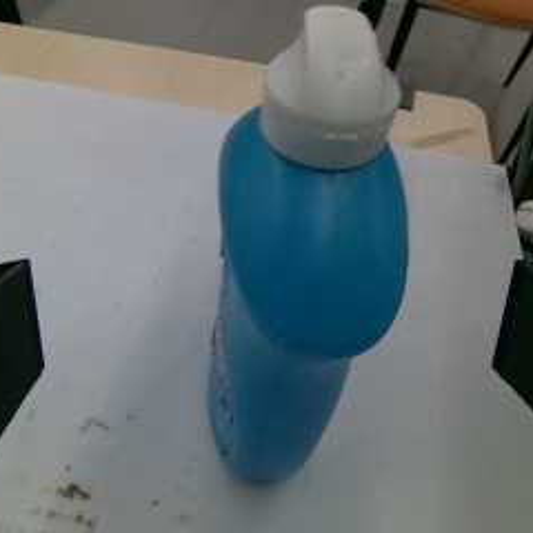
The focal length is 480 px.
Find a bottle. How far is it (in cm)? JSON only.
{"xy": [312, 189], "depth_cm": 11.8}
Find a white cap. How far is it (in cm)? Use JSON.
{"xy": [334, 89], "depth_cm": 10.6}
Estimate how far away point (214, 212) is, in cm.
34.5
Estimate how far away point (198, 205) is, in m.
0.347
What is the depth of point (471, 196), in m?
0.367
